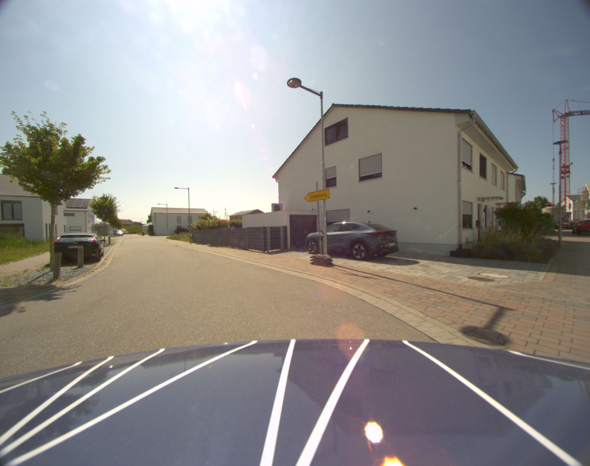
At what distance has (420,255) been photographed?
10.4m

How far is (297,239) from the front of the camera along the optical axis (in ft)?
44.9

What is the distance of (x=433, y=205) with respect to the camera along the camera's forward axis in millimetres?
9863

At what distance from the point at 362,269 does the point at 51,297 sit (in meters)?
9.22

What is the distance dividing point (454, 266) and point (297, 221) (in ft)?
28.3

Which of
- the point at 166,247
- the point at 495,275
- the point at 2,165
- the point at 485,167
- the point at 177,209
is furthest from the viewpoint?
the point at 177,209

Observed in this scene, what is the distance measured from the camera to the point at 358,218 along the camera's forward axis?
510 inches

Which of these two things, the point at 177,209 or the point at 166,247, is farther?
the point at 177,209

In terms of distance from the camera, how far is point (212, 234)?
1963cm

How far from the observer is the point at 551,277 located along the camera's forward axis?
6.23 meters

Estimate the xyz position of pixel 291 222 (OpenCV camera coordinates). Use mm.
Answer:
(-245, -679, 13856)

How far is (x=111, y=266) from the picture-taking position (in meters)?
10.4

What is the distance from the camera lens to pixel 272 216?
14.6 m

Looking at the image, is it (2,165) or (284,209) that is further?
(284,209)

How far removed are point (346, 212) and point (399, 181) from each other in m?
3.59

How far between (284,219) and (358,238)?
5845 mm

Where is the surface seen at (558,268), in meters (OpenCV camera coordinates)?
(8.65, 1.18, 7.25)

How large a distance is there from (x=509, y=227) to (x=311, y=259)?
1247 centimetres

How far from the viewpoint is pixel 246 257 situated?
458 inches

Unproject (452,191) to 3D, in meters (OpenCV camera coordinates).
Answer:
(6.68, -1.75, 9.30)

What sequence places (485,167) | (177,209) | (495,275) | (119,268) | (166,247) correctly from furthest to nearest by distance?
1. (177,209)
2. (166,247)
3. (485,167)
4. (119,268)
5. (495,275)

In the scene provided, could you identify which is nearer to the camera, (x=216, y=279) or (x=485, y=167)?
(x=216, y=279)

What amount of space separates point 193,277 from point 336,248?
5.83 m
